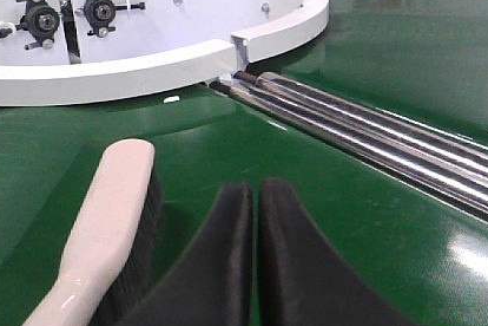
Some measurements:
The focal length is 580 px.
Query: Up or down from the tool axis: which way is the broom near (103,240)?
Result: Down
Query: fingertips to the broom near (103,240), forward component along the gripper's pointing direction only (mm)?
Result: 121 mm
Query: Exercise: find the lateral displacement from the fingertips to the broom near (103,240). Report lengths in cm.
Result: Left: 6.5 cm
